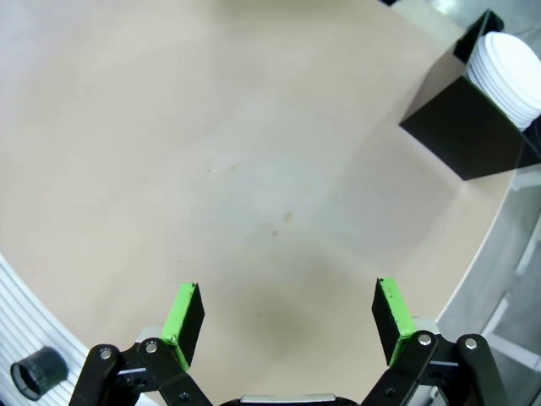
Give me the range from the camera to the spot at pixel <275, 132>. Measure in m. 0.329m
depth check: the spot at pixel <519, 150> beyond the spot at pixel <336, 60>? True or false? false
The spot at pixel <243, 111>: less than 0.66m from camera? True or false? true
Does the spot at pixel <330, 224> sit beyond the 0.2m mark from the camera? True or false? true
